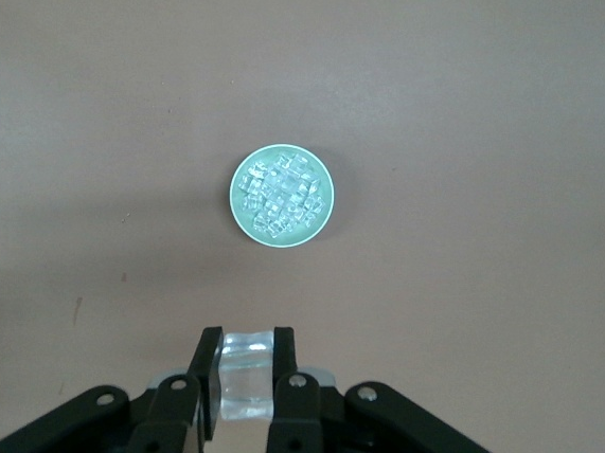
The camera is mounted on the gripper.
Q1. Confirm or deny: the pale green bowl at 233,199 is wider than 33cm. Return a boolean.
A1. false

